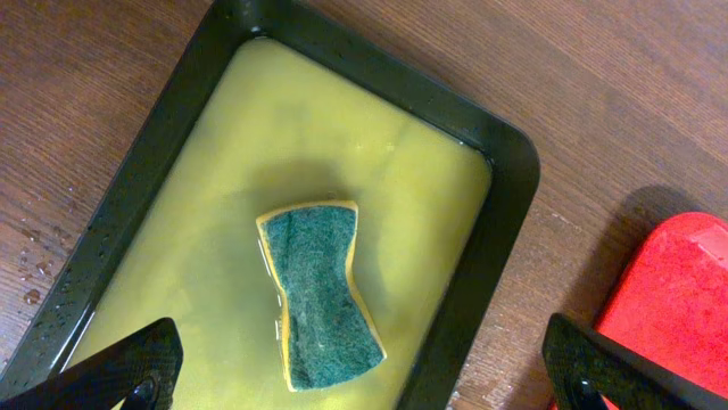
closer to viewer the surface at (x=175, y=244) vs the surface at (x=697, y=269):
The surface at (x=175, y=244).
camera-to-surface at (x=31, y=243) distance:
188 mm.
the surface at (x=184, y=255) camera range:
199 mm.
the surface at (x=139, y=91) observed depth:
202 mm.
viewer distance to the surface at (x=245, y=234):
206 mm.
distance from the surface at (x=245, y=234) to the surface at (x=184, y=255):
33 mm.
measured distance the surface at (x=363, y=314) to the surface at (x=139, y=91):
173 mm.
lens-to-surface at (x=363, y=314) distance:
195 mm.
